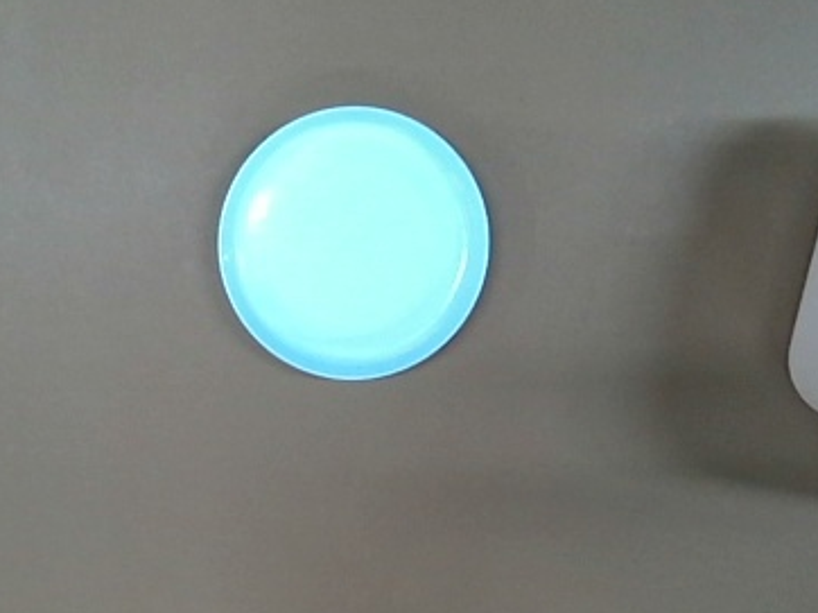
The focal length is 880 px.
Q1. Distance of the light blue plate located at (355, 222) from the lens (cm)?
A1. 61.3

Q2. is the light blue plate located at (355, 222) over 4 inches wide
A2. yes

